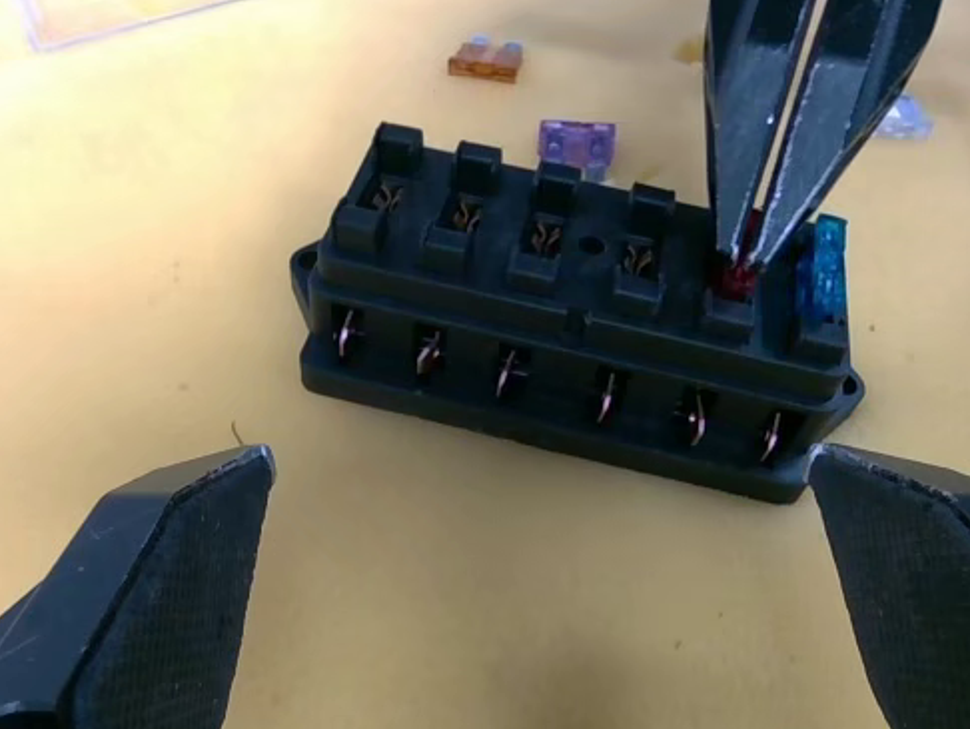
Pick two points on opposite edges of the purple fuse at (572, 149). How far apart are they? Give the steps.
Actual size ≈ 1.8 cm
Edges: (537, 147), (612, 152)
Size in the image = √((612 − 537)² + (152 − 147)²) = 75 px
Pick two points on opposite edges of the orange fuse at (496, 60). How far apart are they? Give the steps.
Actual size ≈ 1.9 cm
Edges: (453, 55), (522, 64)
Size in the image = √((522 − 453)² + (64 − 55)²) = 70 px
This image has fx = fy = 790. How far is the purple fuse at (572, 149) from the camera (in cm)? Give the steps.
Distance = focal length × actual size / size in the image = 790 × 1.8 / 75 = 19.0 cm
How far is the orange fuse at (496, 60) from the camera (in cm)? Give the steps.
Distance = focal length × actual size / size in the image = 790 × 1.9 / 70 = 21.4 cm
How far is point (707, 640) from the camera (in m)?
0.124
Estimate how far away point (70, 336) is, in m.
0.155
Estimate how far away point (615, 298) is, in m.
0.129
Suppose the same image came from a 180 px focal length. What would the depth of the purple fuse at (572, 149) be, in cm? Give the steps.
Distance = focal length × actual size / size in the image = 180 × 1.8 / 75 = 4.3 cm
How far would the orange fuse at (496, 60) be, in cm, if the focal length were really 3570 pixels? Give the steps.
Distance = focal length × actual size / size in the image = 3570 × 1.9 / 70 = 96.9 cm
